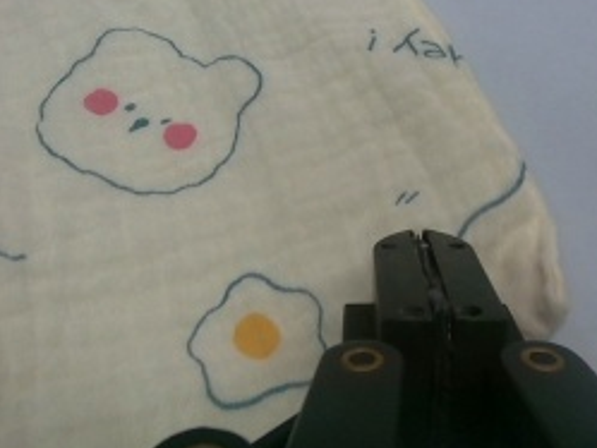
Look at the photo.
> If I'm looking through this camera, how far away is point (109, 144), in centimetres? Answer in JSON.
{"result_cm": 12.3}
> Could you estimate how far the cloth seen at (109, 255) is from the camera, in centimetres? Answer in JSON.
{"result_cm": 10.3}
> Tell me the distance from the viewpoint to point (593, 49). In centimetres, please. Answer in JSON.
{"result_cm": 14.1}
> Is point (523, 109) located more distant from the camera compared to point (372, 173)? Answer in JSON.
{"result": true}
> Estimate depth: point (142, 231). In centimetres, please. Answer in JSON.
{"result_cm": 10.5}
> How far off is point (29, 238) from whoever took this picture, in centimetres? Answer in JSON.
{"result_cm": 10.8}
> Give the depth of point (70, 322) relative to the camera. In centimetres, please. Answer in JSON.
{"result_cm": 9.8}
